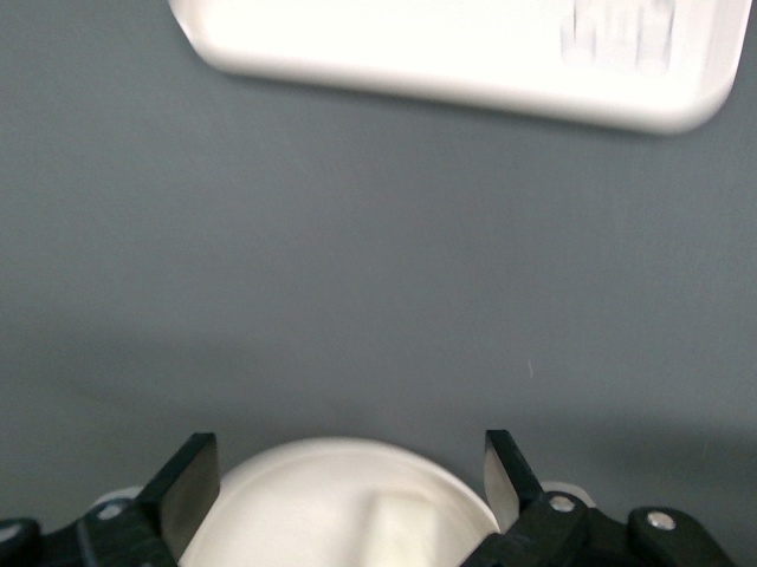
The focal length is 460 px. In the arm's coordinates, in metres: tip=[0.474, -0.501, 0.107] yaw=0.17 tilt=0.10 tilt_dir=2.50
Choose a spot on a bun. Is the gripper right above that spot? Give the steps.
Bun: at (400, 526)
Going straight down, the gripper lands at: (378, 390)
Error right in the image ≈ 0.012 m
Error up in the image ≈ -0.077 m
Image right, in the arm's axes = (cos(yaw), sin(yaw)) = (cos(0.17), sin(0.17)) = (0.986, 0.169)
Image up, in the arm's axes = (-sin(yaw), cos(yaw)) = (-0.169, 0.986)
Move = error right · image right + error up · image up = 0.012 · (0.986, 0.169) + (-0.077) · (-0.169, 0.986) = (0.025, -0.074) m
Goal = tip + move = (0.474, -0.501) + (0.025, -0.074) = (0.499, -0.575) m
Distance to move = √(0.025² + (-0.074)²) = 0.078 m
Lined up (within 0.02 m)? 0.078 ≥ 0.02, so no
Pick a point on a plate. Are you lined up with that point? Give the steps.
Plate: at (344, 502)
Going straight down, the gripper lands at: (378, 390)
Error right in the image ≈ -0.020 m
Error up in the image ≈ -0.065 m
Image right, in the arm's axes = (cos(yaw), sin(yaw)) = (cos(0.17), sin(0.17)) = (0.986, 0.169)
Image up, in the arm's axes = (-sin(yaw), cos(yaw)) = (-0.169, 0.986)
Move = error right · image right + error up · image up = -0.020 · (0.986, 0.169) + (-0.065) · (-0.169, 0.986) = (-0.009, -0.067) m
Goal = tip + move = (0.474, -0.501) + (-0.009, -0.067) = (0.465, -0.568) m
Distance to move = √((-0.009)² + (-0.067)²) = 0.068 m
Lined up (within 0.02 m)? 0.068 ≥ 0.02, so no
